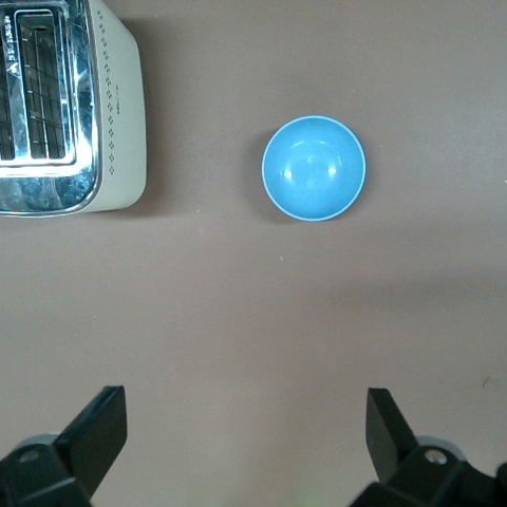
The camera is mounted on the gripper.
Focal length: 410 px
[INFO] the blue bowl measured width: 0.14 metres.
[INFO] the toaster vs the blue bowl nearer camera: The toaster.
